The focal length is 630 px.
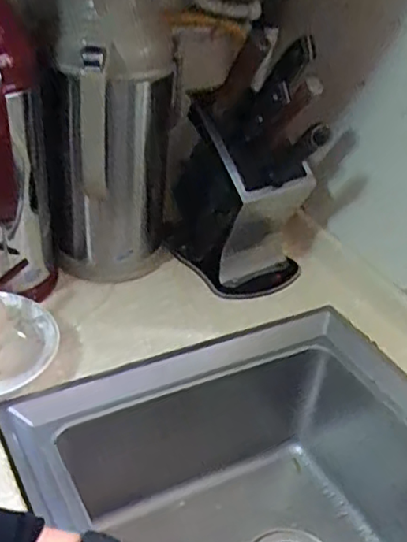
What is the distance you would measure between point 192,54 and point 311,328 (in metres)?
0.436

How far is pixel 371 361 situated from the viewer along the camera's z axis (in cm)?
80.3

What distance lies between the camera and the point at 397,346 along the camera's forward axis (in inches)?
31.67

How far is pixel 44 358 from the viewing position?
2.343 feet

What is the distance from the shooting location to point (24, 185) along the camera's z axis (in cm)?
90.7

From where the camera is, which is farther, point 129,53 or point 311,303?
point 311,303

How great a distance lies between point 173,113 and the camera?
2.757ft

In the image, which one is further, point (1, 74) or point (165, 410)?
point (165, 410)

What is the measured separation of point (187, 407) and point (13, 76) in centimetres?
41.2

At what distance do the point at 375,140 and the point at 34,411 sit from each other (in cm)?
55.5

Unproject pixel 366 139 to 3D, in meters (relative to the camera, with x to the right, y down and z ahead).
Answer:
(0.219, -0.176, 0.865)

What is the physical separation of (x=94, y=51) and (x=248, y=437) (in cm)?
52.0

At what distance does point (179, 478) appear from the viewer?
82.3 cm

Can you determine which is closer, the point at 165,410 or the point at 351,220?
the point at 165,410

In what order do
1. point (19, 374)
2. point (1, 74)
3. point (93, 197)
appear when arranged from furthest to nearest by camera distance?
1. point (93, 197)
2. point (19, 374)
3. point (1, 74)

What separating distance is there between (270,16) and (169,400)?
0.615 metres

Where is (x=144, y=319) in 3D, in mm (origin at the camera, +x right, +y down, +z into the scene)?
(-78, 65, 825)

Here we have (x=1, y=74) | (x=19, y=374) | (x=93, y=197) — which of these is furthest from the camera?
(x=93, y=197)

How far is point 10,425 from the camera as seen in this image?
649mm

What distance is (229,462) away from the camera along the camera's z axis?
0.852 metres

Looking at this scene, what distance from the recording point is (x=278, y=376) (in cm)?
81.1

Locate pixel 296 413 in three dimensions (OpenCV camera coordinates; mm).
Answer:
(132, 202, 867)

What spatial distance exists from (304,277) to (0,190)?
461 mm
